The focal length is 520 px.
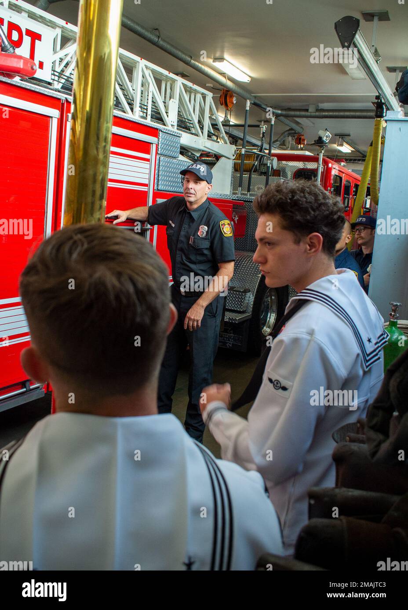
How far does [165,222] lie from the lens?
4.51 metres

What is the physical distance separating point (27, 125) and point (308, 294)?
2.74 meters

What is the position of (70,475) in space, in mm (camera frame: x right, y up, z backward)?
(-186, -237, -727)

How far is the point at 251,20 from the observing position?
948 cm

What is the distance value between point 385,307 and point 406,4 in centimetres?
631

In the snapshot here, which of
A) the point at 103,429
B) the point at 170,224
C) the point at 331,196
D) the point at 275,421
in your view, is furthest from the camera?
the point at 170,224

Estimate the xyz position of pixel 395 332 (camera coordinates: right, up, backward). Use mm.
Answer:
(1139, -166, -3105)

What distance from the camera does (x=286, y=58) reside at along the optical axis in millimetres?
11711

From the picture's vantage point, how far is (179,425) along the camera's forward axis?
0.80 m

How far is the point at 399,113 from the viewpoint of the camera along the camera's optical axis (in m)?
4.08

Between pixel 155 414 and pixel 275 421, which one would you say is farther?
pixel 275 421

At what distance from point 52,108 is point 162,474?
11.6 ft

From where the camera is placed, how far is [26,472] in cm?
73

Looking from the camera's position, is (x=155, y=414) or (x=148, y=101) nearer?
(x=155, y=414)

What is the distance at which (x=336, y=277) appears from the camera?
5.43 ft

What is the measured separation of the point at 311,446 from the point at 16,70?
2.92 metres

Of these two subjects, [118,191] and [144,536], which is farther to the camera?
[118,191]

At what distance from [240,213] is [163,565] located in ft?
21.9

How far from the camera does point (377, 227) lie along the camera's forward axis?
13.7 feet

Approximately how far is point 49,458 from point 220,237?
3451 mm

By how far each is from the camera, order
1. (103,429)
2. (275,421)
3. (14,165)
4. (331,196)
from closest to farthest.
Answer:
(103,429)
(275,421)
(331,196)
(14,165)

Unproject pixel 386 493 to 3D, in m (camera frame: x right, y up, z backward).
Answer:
(0.33, -0.34, -0.94)

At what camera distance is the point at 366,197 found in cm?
758
